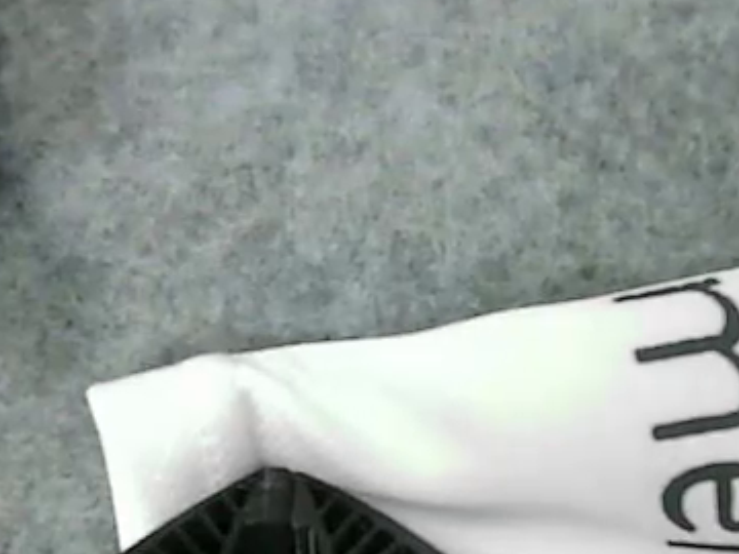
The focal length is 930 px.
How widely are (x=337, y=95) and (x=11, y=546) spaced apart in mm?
75

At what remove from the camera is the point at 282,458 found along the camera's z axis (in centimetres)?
12.0

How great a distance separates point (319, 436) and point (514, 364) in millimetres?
27

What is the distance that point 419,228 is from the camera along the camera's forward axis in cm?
12.2

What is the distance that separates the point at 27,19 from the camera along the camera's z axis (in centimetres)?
12.6

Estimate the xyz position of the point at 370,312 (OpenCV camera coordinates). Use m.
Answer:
(0.000, 0.005, 0.122)

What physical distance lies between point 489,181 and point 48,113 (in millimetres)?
59

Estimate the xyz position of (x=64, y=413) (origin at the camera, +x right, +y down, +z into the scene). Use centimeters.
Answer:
(-4.1, 1.8, 12.3)

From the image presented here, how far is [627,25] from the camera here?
4.81 inches

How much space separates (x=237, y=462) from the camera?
12.0 cm

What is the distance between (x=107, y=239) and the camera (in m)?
0.124

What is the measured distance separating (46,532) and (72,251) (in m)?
0.038

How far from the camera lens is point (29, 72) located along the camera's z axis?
0.126 metres

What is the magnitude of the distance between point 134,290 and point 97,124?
0.023 meters

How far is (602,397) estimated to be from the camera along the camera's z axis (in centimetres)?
11.6

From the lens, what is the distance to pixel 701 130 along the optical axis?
0.122 meters

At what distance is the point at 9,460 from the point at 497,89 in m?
0.081

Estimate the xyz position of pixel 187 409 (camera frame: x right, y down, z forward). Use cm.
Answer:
(-2.4, 1.7, 12.1)
